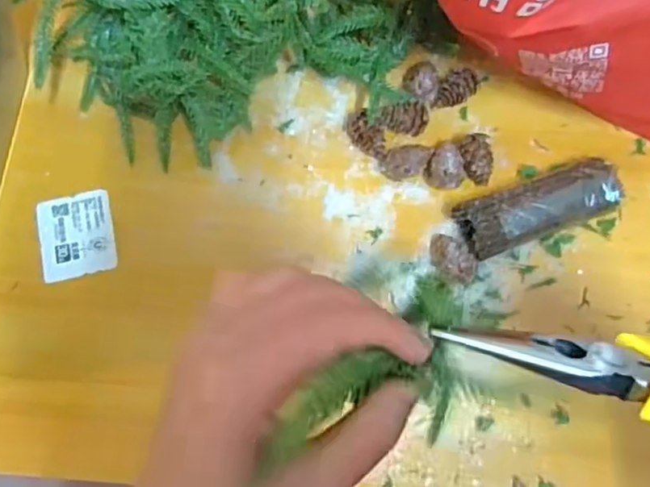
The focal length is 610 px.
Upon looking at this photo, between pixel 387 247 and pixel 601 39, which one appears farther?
pixel 387 247

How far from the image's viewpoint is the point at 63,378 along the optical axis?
389mm

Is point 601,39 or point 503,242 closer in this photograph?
point 601,39

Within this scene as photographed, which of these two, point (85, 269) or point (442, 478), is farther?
point (85, 269)

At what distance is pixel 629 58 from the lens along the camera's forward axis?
1.172 feet

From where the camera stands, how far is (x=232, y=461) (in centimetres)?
18.2

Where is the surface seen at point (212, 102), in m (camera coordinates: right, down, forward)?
(-0.077, -0.096, 0.417)

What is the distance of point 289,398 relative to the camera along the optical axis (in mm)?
179

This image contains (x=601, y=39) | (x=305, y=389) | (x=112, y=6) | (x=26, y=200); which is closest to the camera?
(x=305, y=389)

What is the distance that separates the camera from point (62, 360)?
39.2 cm

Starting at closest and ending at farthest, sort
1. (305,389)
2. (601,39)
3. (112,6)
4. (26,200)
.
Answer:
(305,389) < (601,39) < (112,6) < (26,200)

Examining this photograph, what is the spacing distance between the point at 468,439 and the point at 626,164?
0.222 m

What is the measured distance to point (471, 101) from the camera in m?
0.447

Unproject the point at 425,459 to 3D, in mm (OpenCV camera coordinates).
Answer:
(60, 130, 368)

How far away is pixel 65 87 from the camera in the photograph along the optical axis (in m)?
0.450

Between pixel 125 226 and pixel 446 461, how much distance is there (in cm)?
25.9

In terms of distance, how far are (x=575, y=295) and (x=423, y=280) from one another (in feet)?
0.329

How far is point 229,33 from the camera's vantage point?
15.45 inches

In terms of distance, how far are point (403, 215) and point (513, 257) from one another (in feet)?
0.258

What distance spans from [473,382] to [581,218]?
13.0 cm

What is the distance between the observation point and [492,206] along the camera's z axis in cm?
39.1

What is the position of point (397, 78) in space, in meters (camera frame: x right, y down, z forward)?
(0.054, -0.123, 0.456)

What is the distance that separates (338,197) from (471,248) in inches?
3.81
